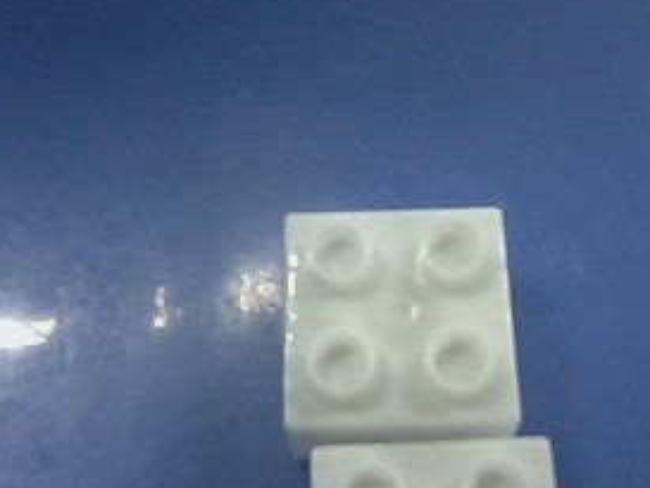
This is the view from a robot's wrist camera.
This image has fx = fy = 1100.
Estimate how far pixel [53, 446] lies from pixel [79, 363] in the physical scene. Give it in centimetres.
Around 1.3 centimetres.
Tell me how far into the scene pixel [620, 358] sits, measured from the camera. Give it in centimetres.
Around 17.1 centimetres.
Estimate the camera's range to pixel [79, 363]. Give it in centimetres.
Around 17.7 centimetres.
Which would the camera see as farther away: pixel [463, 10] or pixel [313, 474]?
Pixel [463, 10].
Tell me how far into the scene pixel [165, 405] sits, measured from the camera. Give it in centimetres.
Around 17.3 centimetres.
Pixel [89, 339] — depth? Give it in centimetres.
Around 17.8 centimetres.
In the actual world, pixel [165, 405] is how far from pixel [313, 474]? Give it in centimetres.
Around 3.4 centimetres.
